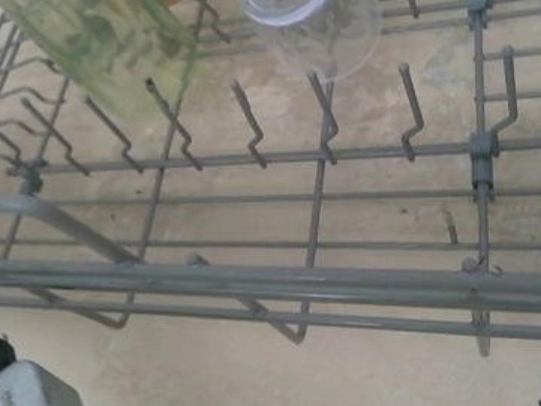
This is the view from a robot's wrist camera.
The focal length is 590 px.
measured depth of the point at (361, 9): 329 mm.
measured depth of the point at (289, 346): 340 mm.
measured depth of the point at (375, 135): 382 mm.
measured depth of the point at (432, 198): 349 mm.
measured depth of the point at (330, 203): 371 mm.
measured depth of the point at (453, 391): 302 mm.
